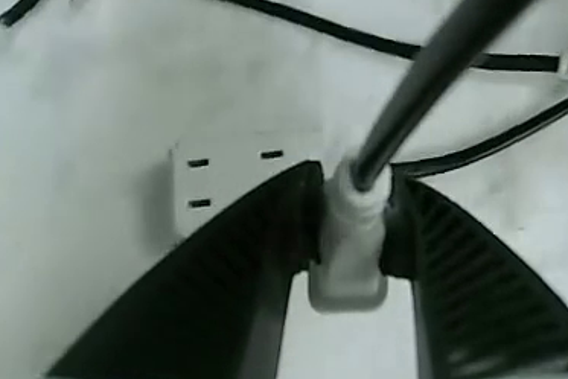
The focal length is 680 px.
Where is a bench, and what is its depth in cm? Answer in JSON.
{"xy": [8, 346], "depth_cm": 20.3}
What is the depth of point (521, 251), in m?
0.207
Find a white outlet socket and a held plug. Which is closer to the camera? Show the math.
White outlet socket: pixel (223, 177), depth: about 22.0 cm
Held plug: pixel (344, 261), depth: about 12.3 cm
Comparison: 12.3 < 22.0
Answer: held plug
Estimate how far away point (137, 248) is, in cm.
21.3
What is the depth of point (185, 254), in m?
0.107
